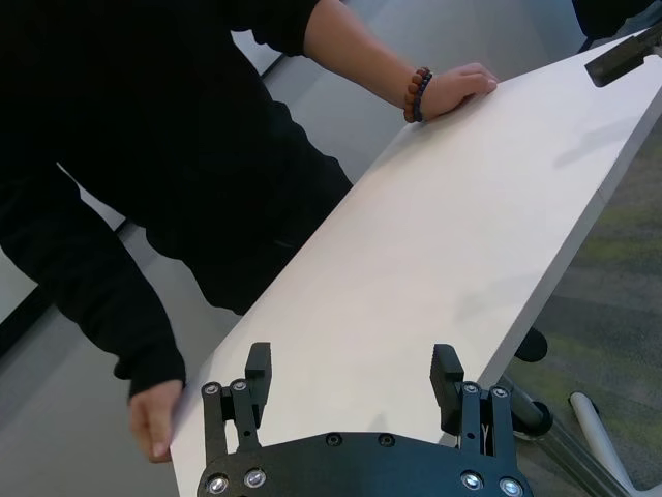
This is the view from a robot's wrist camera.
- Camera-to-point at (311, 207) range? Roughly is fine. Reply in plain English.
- About 793 mm.
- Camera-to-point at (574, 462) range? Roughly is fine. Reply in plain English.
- About 600 mm.
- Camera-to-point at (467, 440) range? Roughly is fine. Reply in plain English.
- About 125 mm.
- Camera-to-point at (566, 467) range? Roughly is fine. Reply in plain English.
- About 610 mm.
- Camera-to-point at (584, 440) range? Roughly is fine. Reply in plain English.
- About 903 mm.
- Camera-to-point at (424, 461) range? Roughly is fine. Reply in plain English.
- About 103 mm.
